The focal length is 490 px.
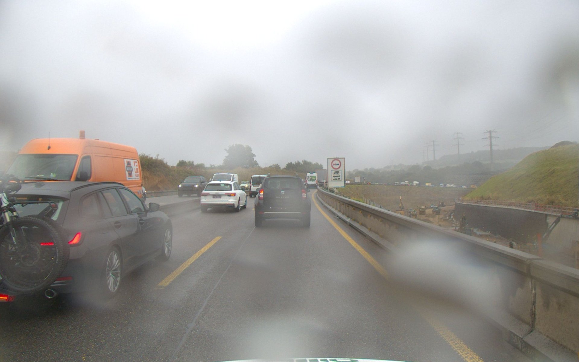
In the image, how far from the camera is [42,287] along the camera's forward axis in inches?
193

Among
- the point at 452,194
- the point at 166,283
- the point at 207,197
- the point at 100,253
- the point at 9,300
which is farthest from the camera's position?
the point at 207,197

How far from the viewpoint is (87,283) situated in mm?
5193

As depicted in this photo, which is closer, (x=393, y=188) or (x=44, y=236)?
(x=44, y=236)

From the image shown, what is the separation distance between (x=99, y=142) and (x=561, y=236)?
74.9 meters

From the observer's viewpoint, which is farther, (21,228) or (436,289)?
(436,289)

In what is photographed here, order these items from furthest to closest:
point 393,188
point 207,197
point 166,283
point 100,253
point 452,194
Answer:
point 393,188, point 207,197, point 166,283, point 452,194, point 100,253

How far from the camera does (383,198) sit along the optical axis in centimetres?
3401

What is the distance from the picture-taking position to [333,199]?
2306 cm

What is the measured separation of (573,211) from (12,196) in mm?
83915

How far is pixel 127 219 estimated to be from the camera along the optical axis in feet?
22.3

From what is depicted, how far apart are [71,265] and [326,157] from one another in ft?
98.4

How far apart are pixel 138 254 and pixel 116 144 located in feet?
31.8

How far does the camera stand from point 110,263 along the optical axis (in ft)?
16.6

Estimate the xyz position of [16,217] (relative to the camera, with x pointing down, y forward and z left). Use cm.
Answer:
(36, 462, 263)

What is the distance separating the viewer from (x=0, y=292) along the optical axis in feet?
14.7

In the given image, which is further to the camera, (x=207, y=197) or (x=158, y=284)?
(x=207, y=197)

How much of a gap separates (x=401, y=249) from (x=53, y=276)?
6.32 metres

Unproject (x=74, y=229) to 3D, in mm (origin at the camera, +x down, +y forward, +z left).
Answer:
(524, 5176, 2338)

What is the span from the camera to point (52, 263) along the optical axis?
470cm

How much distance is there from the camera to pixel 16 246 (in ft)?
15.1

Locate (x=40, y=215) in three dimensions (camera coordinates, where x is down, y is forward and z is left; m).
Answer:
(0.34, 4.71, 2.46)

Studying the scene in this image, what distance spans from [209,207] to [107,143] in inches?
286
